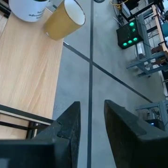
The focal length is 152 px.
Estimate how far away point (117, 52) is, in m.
3.214
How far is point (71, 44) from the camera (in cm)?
221.4
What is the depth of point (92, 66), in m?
2.404
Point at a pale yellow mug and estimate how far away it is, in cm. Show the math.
Position in the image: (65, 18)
Opposite edges: (54, 10), (74, 31)
Span in pixels = sqrt((74 - 54)**2 + (31 - 10)**2) = 29 px
Real span ~ 8.8 cm
Depth = focal length * real span / span in pixels = 152 * 8.8 / 29 = 46.1 cm
